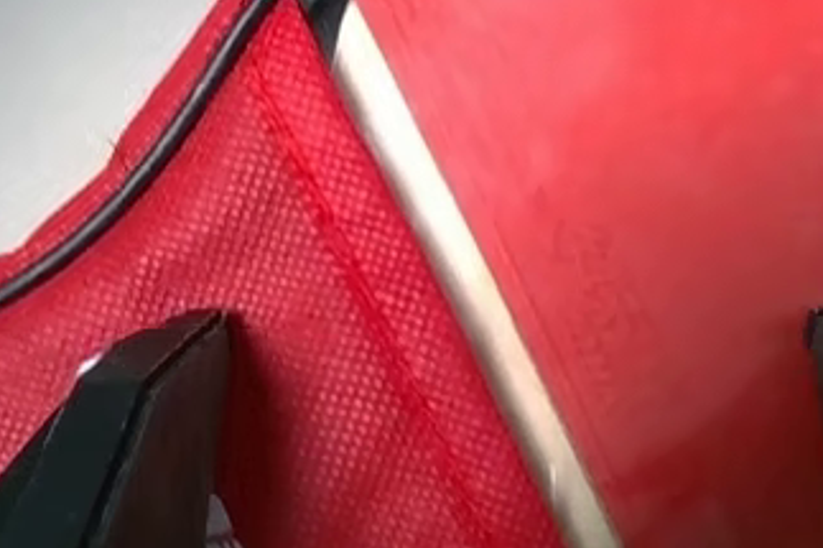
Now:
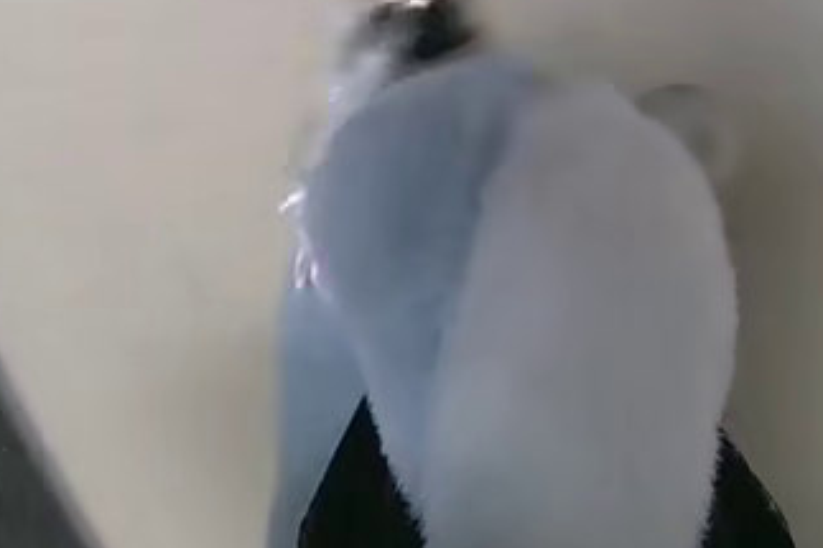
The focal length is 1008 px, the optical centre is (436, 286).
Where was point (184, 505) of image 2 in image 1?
out of view
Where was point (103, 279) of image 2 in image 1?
out of view
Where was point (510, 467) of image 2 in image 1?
out of view
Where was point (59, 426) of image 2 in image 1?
out of view
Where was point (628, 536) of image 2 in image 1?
out of view
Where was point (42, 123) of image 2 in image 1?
out of view
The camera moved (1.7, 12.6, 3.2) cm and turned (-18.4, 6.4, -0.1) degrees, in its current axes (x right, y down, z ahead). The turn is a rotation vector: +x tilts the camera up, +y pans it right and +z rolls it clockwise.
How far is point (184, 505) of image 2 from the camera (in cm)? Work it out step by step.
In image 1: out of view, so can't triangulate
Estimated depth ≈ 13.5 cm
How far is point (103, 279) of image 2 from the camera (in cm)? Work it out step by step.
In image 1: out of view, so can't triangulate
Estimated depth ≈ 12.8 cm
